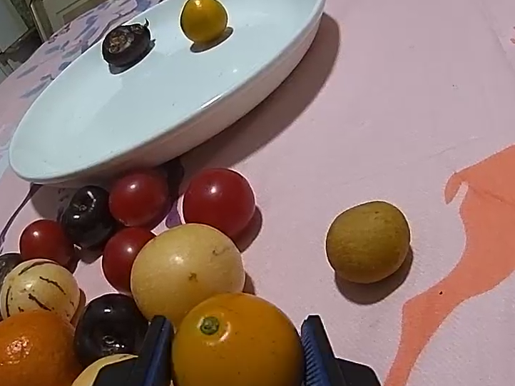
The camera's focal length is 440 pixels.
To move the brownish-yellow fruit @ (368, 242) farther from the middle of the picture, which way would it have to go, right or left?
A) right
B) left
A)
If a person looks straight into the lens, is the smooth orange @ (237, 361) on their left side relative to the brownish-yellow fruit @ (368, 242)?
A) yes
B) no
B)
